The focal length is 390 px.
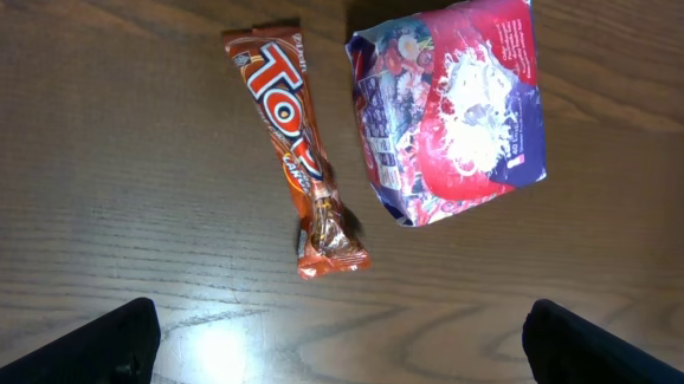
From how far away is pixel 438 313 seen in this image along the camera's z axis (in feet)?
1.108

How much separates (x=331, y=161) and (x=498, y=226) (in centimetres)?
16.5

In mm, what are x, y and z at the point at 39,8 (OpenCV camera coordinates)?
(-172, -104, 213)

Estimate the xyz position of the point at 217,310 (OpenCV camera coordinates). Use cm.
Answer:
(-9.0, 8.5, 27.8)

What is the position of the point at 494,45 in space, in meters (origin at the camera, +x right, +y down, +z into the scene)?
(0.094, -0.091, 0.236)

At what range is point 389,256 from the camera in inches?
12.29

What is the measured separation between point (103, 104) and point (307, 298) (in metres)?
0.192

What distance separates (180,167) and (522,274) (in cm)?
30.9

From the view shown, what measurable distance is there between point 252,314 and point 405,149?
0.545ft

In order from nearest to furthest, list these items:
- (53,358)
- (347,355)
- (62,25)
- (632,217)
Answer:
(53,358) → (62,25) → (347,355) → (632,217)

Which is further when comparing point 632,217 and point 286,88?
point 632,217

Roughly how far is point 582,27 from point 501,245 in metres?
0.202

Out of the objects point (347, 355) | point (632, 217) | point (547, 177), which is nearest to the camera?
point (347, 355)

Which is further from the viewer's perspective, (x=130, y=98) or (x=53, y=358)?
(x=130, y=98)

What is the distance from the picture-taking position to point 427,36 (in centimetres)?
22.1

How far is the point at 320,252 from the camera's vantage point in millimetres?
264

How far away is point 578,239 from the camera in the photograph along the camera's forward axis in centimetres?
37.2

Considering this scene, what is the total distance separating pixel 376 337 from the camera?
0.323m

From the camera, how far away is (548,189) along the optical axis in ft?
1.146

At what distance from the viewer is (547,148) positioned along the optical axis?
340 millimetres

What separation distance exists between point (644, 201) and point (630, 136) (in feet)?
0.241

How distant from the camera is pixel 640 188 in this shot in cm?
38.6
